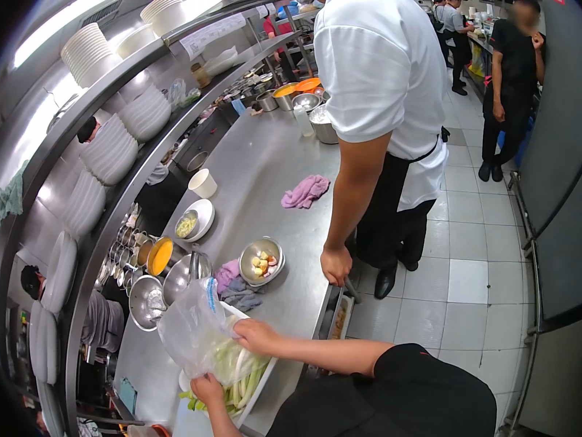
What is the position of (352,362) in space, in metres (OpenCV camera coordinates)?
(0.118, 0.294, 0.375)

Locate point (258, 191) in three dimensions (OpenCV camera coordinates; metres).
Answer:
(-0.155, -0.125, 1.046)

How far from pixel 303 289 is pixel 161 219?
6.482ft

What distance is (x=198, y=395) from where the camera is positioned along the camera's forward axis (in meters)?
0.41

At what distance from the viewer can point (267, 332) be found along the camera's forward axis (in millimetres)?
471

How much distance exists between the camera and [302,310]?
63.2 centimetres

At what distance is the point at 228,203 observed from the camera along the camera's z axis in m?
1.07

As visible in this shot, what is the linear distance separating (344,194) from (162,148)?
1.604ft

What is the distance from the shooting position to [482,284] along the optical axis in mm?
1070

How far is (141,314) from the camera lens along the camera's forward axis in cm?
79.7

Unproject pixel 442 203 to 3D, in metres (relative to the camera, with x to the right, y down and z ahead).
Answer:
(1.282, -0.130, 1.588)

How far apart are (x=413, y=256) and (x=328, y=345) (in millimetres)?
1088

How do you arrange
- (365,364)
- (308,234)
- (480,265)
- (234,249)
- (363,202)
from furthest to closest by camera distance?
(480,265) > (234,249) > (308,234) > (363,202) > (365,364)

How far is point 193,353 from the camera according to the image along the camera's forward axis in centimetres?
41.9

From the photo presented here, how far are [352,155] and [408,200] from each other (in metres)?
0.29

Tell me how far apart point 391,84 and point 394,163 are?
0.871ft

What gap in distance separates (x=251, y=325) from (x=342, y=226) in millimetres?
342

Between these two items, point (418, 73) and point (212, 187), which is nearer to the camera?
point (418, 73)

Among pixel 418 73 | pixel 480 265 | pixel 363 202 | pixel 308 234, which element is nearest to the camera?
pixel 418 73

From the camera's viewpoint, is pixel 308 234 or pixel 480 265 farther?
pixel 480 265

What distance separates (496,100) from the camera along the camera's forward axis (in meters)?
0.78

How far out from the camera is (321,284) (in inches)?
25.78

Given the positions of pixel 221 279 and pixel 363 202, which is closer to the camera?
pixel 363 202
